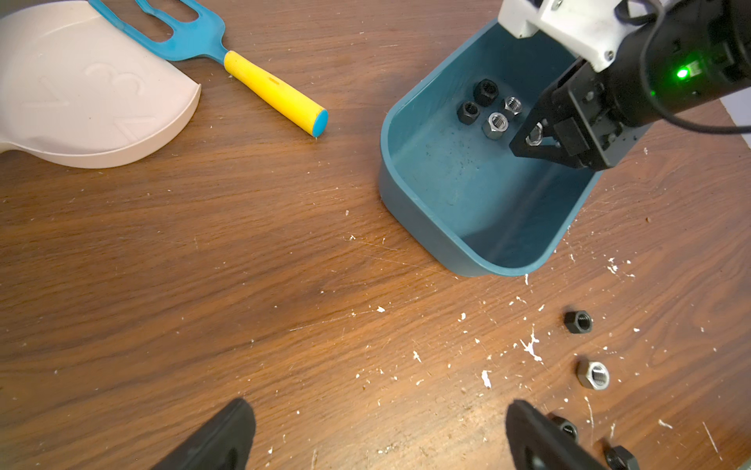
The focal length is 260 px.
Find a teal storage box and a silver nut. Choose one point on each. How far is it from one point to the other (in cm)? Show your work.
Teal storage box: pixel (489, 208), depth ≈ 28.4 cm
Silver nut: pixel (593, 374), depth ≈ 26.2 cm
Difference across the image ≈ 18.4 cm
Depth difference = 28.4 − 26.2 = 2.2 cm
Distance = √(difference across the image² + depth difference²) = √(18.4² + 2.2²) = 18.5 cm
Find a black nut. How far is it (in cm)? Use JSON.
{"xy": [486, 90], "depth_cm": 31.6}
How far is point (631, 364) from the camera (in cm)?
27.8
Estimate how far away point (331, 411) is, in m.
0.209
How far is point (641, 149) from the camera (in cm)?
36.0
